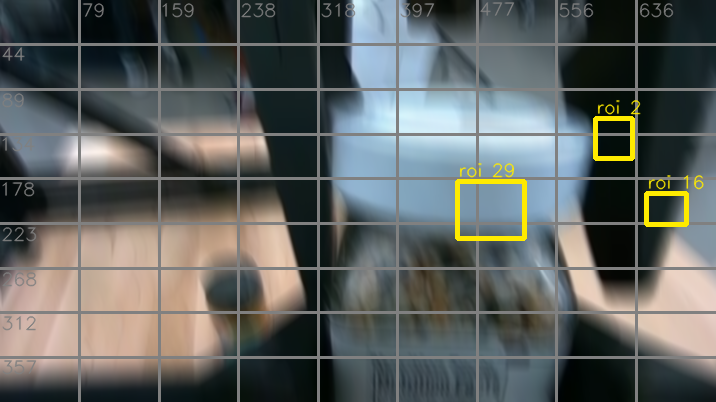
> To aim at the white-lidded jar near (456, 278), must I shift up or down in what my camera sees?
up
